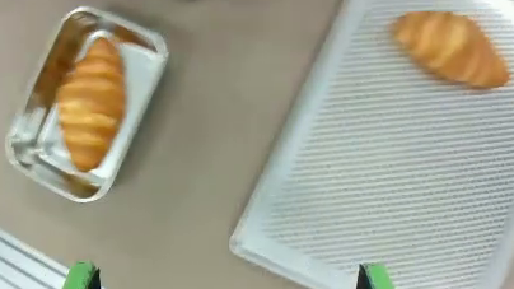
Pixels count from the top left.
Answer with the object that is smaller in real life, the filled container at pixel (87, 101) or the tray croissant.
Options: the tray croissant | the filled container
the tray croissant

To put the filled container at pixel (87, 101) where the tray croissant is, should it go right or left in the photo?
Options: left | right
right

is the filled container at pixel (87, 101) down or up from the tray croissant in the photo? one word answer
Options: down | up
down

